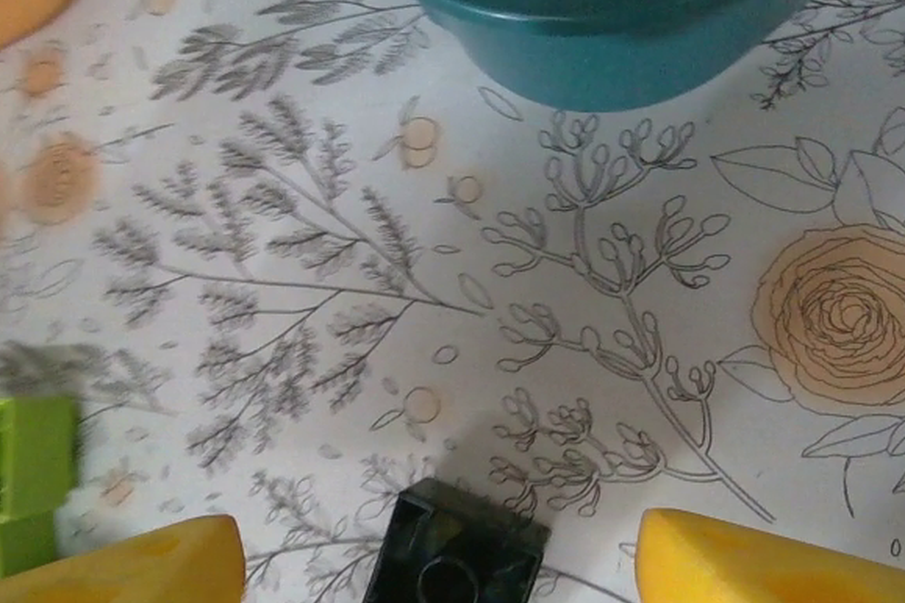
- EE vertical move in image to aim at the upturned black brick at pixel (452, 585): down
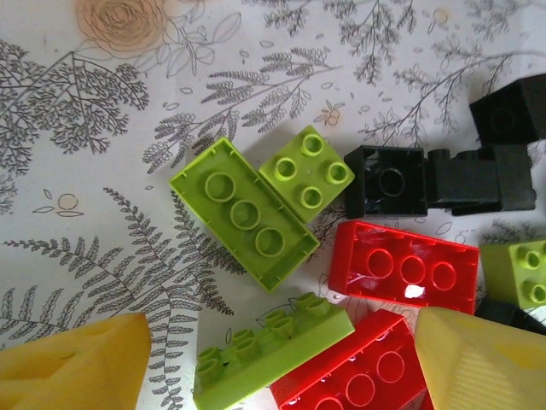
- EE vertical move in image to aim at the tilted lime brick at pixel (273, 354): down
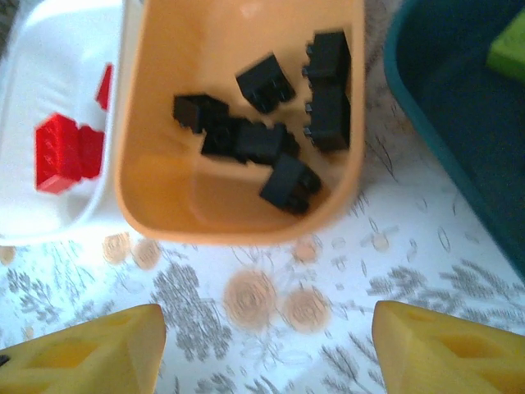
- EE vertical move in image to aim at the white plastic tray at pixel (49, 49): up
